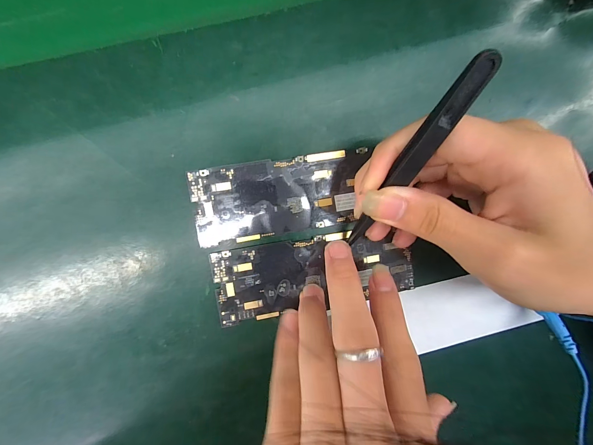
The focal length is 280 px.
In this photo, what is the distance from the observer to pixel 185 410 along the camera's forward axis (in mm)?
172

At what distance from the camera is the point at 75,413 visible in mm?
162

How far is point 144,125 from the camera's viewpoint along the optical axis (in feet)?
0.506

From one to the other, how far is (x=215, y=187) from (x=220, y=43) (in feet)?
0.261

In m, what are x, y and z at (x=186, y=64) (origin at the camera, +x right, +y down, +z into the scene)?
(-0.060, -0.087, 0.154)

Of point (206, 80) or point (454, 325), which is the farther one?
point (454, 325)

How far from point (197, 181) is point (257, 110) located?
0.054m

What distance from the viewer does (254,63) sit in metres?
0.159

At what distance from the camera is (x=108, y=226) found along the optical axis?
0.522 ft

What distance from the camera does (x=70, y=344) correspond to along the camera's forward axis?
0.523 feet

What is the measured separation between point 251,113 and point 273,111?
13 millimetres

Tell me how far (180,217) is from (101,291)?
0.063 metres

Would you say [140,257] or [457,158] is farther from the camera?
[140,257]

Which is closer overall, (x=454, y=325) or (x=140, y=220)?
(x=140, y=220)

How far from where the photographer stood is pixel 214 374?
17.2 centimetres

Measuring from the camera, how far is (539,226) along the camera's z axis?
116 millimetres

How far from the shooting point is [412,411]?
122mm

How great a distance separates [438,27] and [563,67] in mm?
96

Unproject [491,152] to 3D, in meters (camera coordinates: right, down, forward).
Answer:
(0.080, -0.029, 0.115)

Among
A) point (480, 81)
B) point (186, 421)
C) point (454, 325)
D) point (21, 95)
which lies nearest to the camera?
point (480, 81)

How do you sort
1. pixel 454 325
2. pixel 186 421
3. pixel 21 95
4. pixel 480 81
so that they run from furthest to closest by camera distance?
pixel 454 325 → pixel 186 421 → pixel 21 95 → pixel 480 81

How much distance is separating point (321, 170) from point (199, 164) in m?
0.072

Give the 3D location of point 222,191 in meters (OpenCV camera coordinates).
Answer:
(-0.043, -0.018, 0.163)
